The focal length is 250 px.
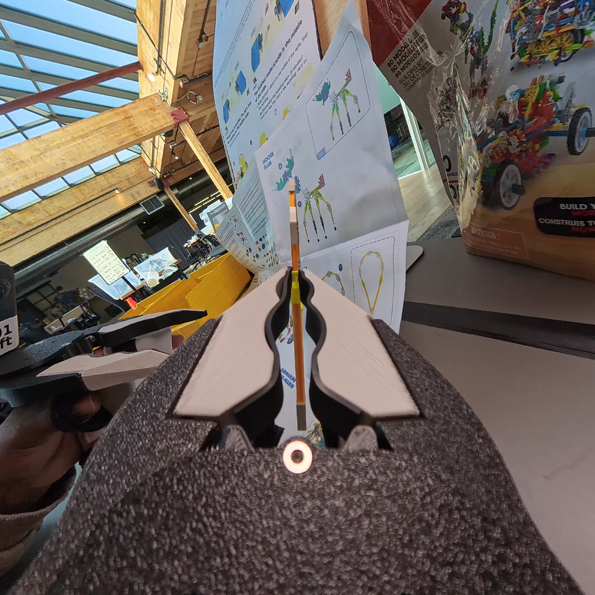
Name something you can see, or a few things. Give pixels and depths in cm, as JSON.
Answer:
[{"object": "box", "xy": [528, 135], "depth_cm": 18.1}]

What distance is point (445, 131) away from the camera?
28.8cm

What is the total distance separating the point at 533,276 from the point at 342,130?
0.735 ft

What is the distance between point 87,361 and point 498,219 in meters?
0.380

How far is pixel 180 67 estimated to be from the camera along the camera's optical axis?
3.981 meters

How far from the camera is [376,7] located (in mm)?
237

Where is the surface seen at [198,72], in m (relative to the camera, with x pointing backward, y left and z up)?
(-4.469, 1.767, 4.019)

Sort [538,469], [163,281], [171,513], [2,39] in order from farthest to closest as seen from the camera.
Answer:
[2,39], [163,281], [538,469], [171,513]

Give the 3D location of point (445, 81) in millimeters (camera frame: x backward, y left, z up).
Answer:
(-249, -148, 216)

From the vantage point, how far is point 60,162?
4200mm

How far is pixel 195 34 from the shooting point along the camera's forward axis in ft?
12.101

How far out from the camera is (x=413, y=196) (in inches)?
112.91

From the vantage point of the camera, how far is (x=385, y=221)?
190mm

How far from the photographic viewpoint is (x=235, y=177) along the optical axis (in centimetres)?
47.0

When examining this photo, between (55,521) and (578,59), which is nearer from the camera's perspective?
(578,59)

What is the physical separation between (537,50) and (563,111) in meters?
0.041

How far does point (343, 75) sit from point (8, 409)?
4.225 m

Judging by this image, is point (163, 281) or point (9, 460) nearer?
point (9, 460)
